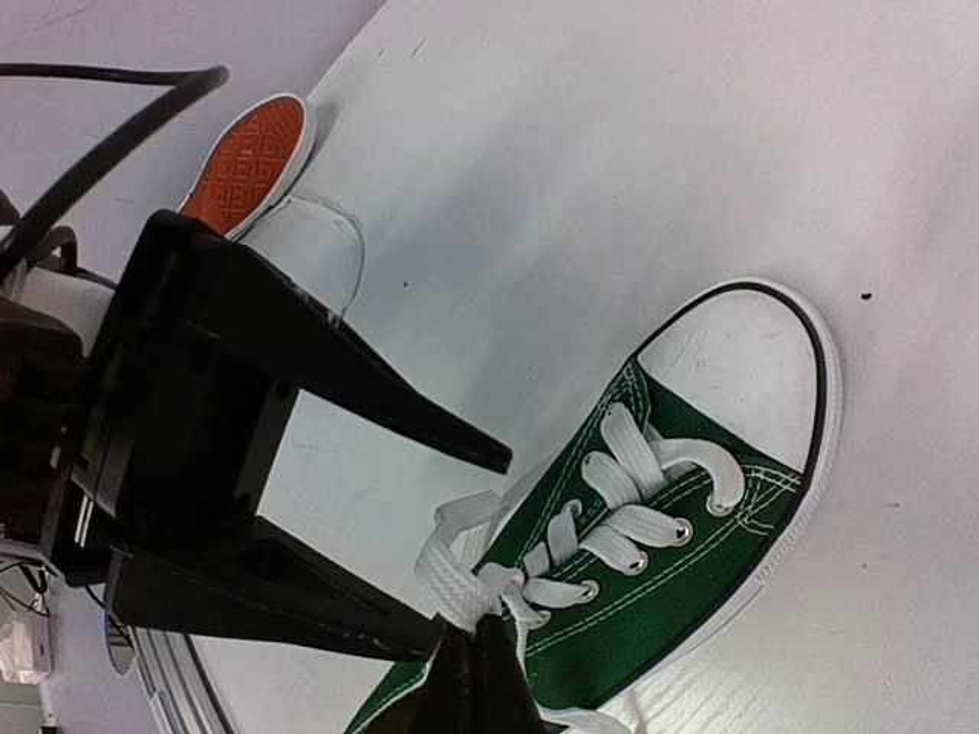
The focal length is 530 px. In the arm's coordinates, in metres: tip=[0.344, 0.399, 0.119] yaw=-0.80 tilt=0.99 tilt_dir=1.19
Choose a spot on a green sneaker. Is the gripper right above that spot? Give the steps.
Green sneaker: at (678, 497)
Spot straight below the gripper: (617, 606)
Gap right in the picture ≈ 0.024 m
Gap up in the picture ≈ 0.033 m
Picture right, in the arm's axes = (cos(yaw), sin(yaw)) = (cos(-0.80), sin(-0.80)) = (0.697, -0.717)
Picture up, in the arm's axes = (-sin(yaw), cos(yaw)) = (0.717, 0.697)
Move = gap right · picture right + gap up · picture up = 0.024 · (0.697, -0.717) + 0.033 · (0.717, 0.697) = (0.040, 0.006) m
Target = tip + move = (0.344, 0.399) + (0.040, 0.006) = (0.384, 0.405) m
Distance to move = √(0.040² + 0.006²) = 0.040 m
Lined up (within 0.02 m)? 0.040 ≥ 0.02, so no
